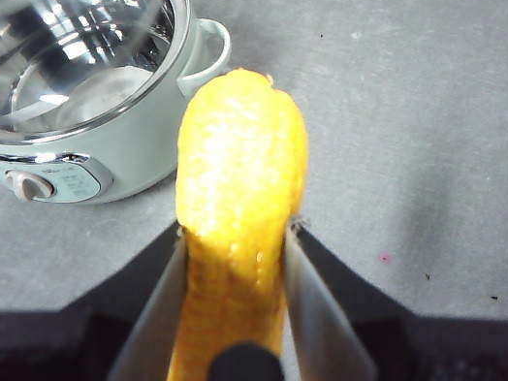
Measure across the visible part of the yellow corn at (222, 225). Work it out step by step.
True size ≈ 2.9 cm
Endpoints: (181, 223), (284, 228)
Size in pixels = √((284 − 181)² + (228 − 223)²) = 103 px
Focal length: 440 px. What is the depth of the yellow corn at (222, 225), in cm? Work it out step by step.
Depth = focal length × true size ÷ size in pixels = 440 × 2.9 ÷ 103 = 12.4 cm
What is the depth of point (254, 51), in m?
0.52
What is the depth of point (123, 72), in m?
0.47
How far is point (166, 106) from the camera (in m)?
0.36
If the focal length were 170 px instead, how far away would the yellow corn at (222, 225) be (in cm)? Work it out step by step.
Depth = focal length × true size ÷ size in pixels = 170 × 2.9 ÷ 103 = 4.8 cm
